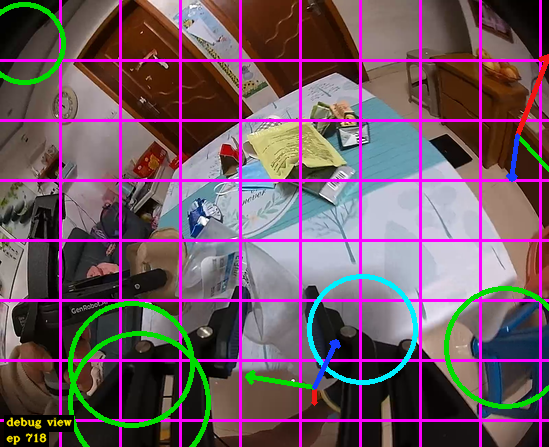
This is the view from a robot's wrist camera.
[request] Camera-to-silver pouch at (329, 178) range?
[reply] 26.7 centimetres
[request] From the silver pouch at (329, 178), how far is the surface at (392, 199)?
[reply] 8.7 centimetres
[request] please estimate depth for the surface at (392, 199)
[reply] 23.0 centimetres
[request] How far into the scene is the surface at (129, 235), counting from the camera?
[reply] 154.6 centimetres
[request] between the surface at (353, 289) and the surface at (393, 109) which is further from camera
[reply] the surface at (393, 109)
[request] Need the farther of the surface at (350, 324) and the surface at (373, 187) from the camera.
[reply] the surface at (373, 187)
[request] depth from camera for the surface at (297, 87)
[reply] 169.7 centimetres
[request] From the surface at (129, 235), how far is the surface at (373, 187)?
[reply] 192.9 centimetres
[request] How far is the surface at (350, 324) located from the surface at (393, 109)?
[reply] 164.6 centimetres
